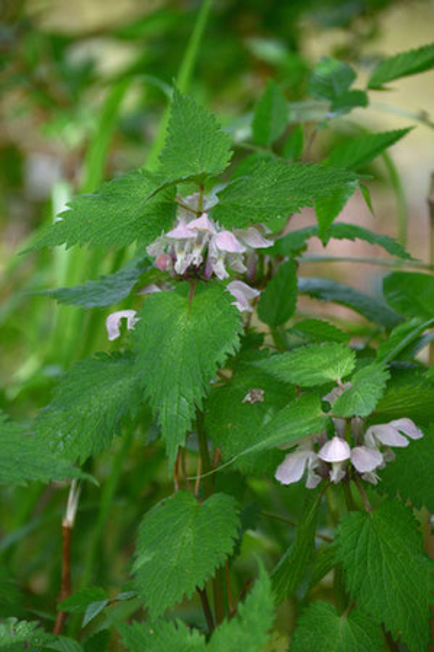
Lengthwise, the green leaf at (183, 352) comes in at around 2.8 in.
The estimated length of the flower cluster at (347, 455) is 2.4 in.
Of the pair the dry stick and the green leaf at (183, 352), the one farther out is the dry stick.
